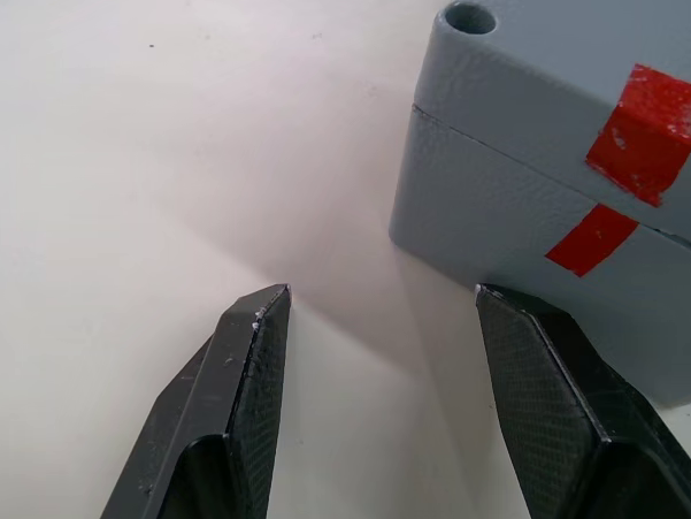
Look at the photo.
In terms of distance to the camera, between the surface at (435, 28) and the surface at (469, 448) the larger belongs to the surface at (469, 448).
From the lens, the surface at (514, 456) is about seven centimetres away.
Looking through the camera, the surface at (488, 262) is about nine centimetres away.
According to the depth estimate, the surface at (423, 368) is ten centimetres from the camera.
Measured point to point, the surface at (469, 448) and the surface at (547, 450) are three centimetres apart.
